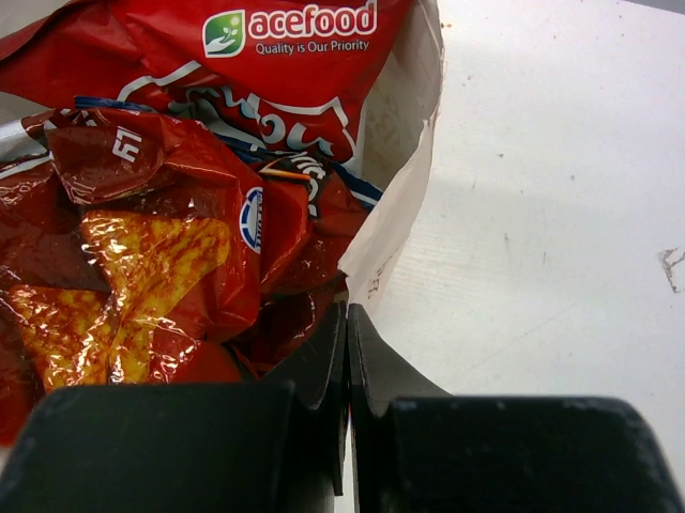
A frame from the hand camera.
the spot at [457, 226] vs the red-orange chips bag located at [139, 267] farther - the spot at [457, 226]
range to the spot at [517, 190] - 41 centimeters
distant one of the spot at [73, 333], the spot at [492, 146] - the spot at [492, 146]
the spot at [621, 135] z-depth - 42 centimeters
the spot at [435, 200] range from camera - 41 centimeters
Euclidean distance the spot at [621, 135] to the red-orange chips bag located at [139, 267] - 46 centimeters
